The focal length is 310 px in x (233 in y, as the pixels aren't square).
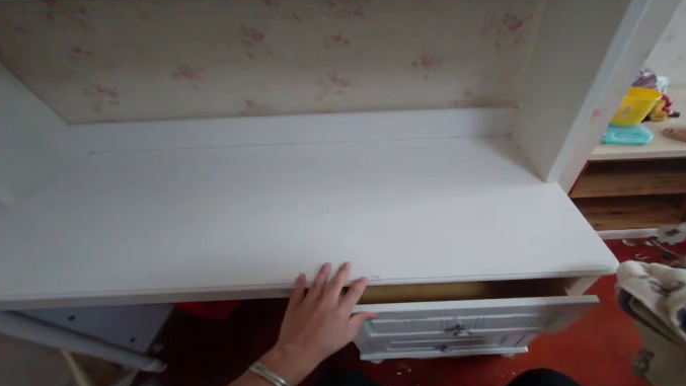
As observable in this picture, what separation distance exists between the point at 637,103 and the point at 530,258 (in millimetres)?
935

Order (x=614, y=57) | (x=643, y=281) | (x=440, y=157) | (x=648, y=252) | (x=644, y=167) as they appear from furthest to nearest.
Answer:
(x=648, y=252) > (x=644, y=167) > (x=440, y=157) > (x=614, y=57) > (x=643, y=281)

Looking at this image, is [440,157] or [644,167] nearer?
[440,157]

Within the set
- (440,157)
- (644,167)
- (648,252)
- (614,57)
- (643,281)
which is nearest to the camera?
(643,281)

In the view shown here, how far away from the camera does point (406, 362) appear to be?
3.293 feet

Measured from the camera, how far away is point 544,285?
47.9 centimetres

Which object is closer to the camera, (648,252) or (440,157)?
(440,157)

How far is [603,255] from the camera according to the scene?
1.415 feet

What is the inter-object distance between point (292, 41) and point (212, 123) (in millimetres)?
364

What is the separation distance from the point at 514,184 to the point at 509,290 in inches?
11.88

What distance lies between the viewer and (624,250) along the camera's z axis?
4.049ft

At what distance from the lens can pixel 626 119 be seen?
3.097ft

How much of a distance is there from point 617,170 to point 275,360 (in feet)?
4.39

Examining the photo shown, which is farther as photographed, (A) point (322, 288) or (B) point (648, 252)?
(B) point (648, 252)

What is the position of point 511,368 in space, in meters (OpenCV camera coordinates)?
(0.592, 0.826, 0.940)

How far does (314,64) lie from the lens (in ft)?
2.60

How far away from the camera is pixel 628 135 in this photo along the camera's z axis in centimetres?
92.2

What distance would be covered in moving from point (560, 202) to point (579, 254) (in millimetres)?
161

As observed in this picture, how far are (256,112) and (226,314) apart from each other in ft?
3.37

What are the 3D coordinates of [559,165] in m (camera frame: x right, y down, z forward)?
(0.434, -0.078, 0.568)

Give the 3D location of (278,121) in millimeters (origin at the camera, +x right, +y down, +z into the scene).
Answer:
(-158, -244, 915)

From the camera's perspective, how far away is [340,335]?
15.16 inches

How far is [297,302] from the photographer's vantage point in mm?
430
